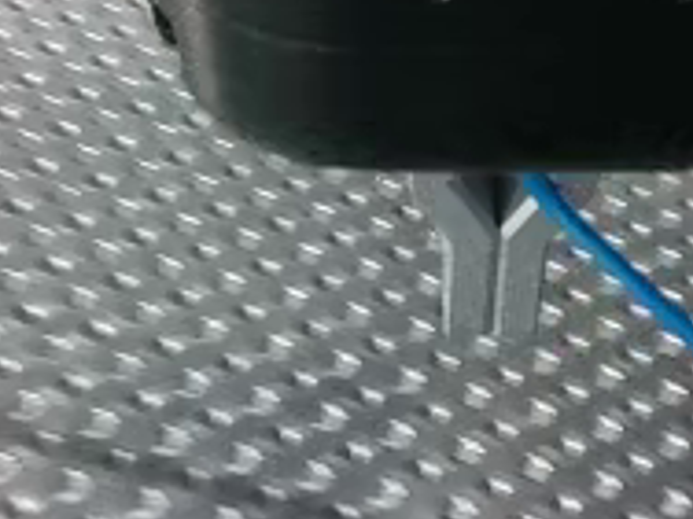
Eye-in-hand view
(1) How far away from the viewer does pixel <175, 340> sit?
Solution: 13 inches.
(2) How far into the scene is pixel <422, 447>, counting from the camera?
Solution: 13 inches.
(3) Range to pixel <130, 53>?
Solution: 17 inches.
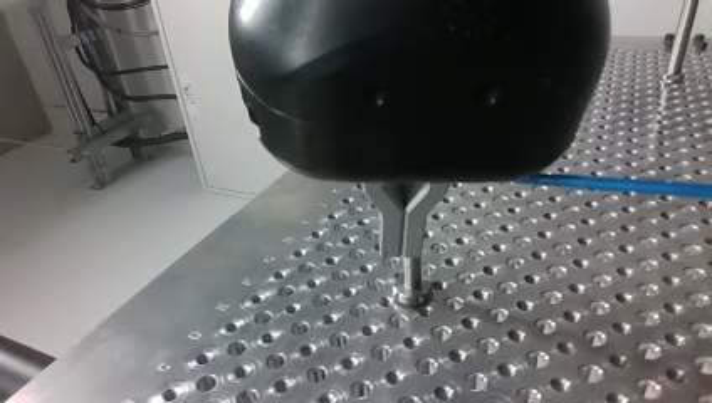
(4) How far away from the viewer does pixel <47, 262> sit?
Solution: 60 inches.
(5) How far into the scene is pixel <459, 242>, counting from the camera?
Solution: 11 inches.
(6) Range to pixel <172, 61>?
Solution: 61 inches.
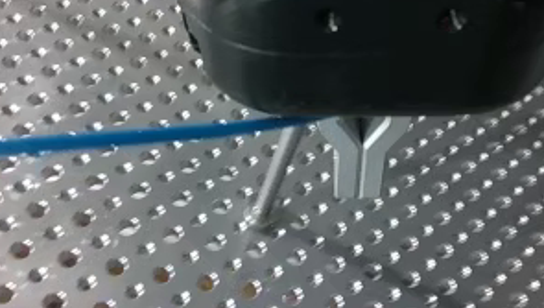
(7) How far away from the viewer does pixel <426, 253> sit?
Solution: 11 inches.
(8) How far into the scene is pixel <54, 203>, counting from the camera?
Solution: 10 inches.
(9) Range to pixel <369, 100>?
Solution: 3 inches.
